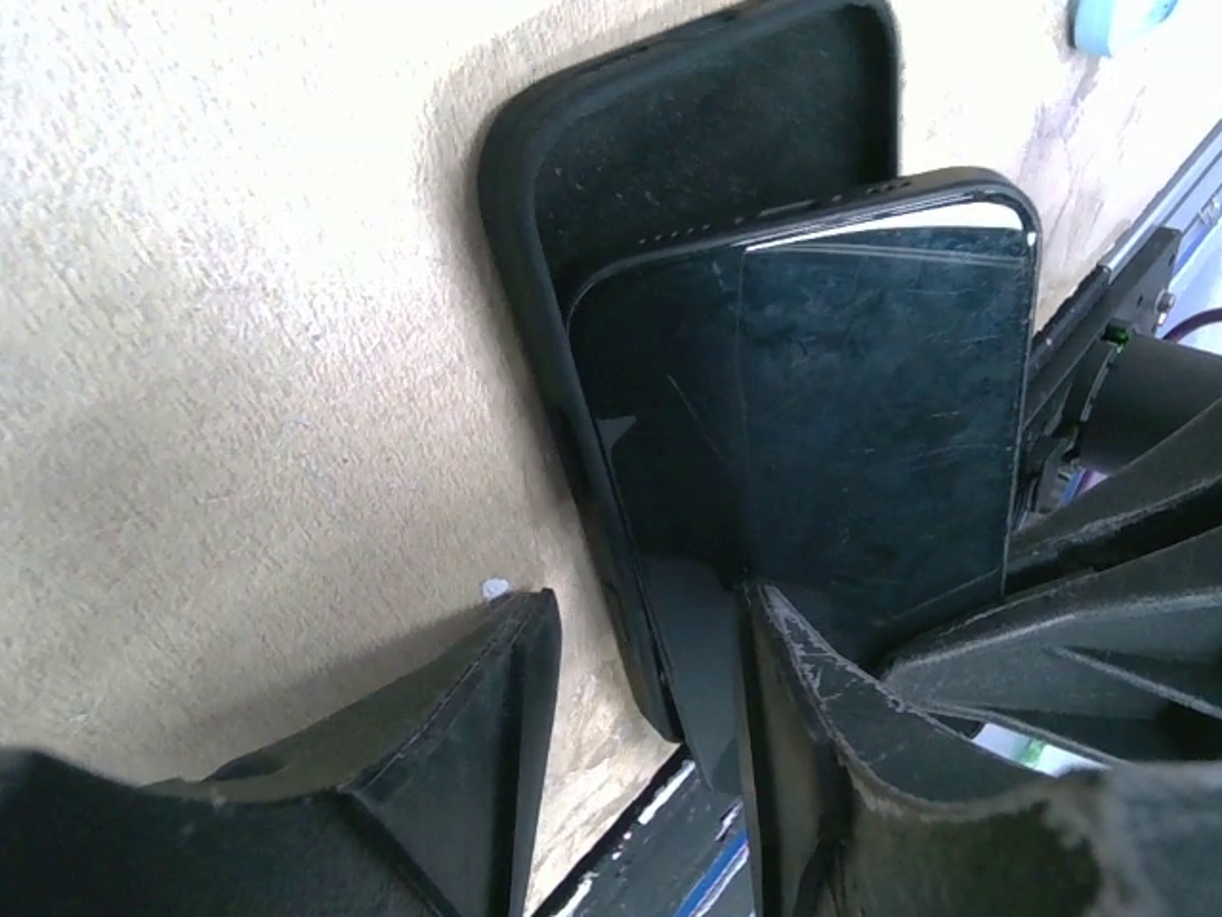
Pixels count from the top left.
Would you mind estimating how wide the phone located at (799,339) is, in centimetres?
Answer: About 7.0 centimetres.
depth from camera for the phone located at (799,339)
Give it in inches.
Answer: About 4.9 inches.
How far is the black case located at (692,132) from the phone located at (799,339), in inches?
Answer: About 1.4 inches.
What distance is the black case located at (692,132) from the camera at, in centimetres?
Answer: About 12.4 centimetres.
